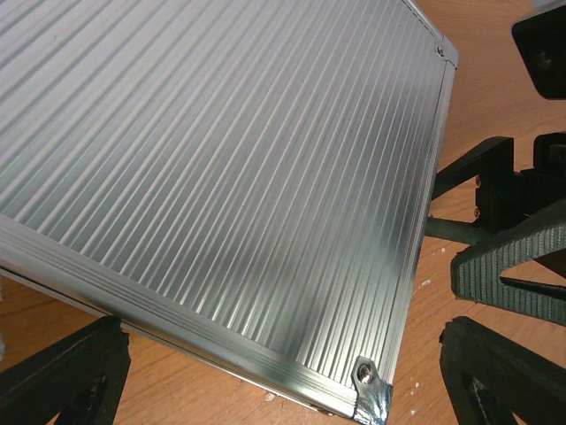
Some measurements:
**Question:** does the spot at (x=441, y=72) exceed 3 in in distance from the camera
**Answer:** yes

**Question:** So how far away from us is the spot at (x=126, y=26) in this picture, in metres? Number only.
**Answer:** 0.097

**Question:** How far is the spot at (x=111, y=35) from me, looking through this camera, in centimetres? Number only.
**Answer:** 9.4

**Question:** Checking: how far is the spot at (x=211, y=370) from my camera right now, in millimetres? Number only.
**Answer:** 149

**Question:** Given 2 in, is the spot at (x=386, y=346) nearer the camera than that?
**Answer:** no

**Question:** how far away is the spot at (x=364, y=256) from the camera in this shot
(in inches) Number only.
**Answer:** 4.9

